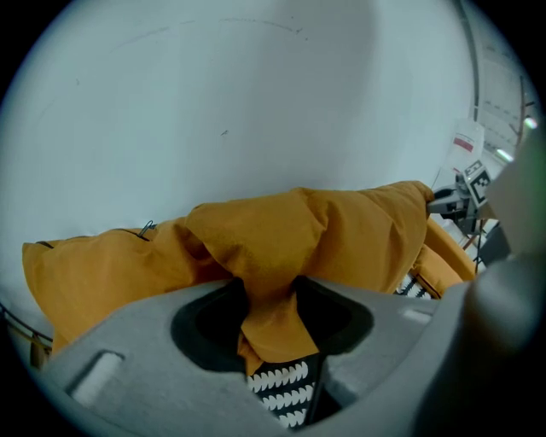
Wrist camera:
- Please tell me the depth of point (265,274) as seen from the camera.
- 87 mm.
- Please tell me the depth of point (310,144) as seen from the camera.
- 201 mm.
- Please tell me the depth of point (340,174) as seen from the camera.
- 260 mm.
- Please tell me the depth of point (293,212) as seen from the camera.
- 102 mm.
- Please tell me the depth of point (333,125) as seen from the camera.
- 187 mm.
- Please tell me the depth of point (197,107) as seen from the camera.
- 121 mm.
